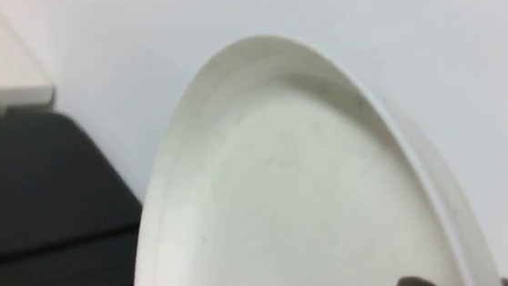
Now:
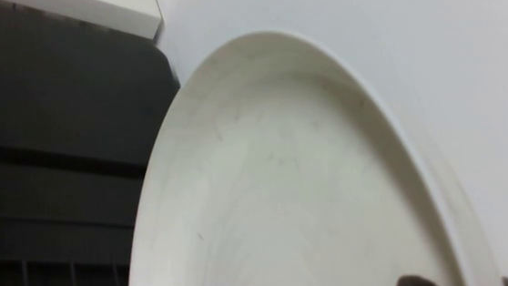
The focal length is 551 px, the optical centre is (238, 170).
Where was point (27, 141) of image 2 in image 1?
[9, 230]
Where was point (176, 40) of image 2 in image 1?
[74, 99]
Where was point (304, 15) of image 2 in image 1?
[179, 78]
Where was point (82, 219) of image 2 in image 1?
[71, 272]
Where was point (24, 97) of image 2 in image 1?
out of view
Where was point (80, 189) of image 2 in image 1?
[61, 252]
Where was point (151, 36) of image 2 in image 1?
[49, 100]
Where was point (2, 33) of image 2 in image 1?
out of view
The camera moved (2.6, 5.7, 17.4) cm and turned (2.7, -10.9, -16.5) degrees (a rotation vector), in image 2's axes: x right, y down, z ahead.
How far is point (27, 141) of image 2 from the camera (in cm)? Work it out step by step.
In image 1: (9, 230)
Lens distortion: small
With the camera's turn undone = (9, 230) rotated by (-2.7, 10.9, 16.5) degrees = (112, 202)
Shift in x = 112 - 27 = 85 px
Pixels from centre = 112 - 238 = -126 px
Depth = (focal length * move right - pixels from centre * move ahead) / shift = (551 * 2.6 - (-126) * 17.4) / 85 = (1432.6 - (-2192.4)) / 85 = 3625 / 85 = 42.6 cm
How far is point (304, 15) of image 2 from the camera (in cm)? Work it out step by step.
In image 1: (179, 78)
Lens distortion: small
With the camera's turn undone = (179, 78) rotated by (-2.7, 10.9, 16.5) degrees = (308, 106)
Shift in y = 106 - 15 = 91 px
Pixels from centre = 106 - 170 = -64 px
Depth = (focal length * move down - pixels from centre * move ahead) / shift = (551 * 5.7 - (-64) * 17.4) / 91 = (3140.7 - (-1113.6)) / 91 = 4254.3 / 91 = 46.8 cm
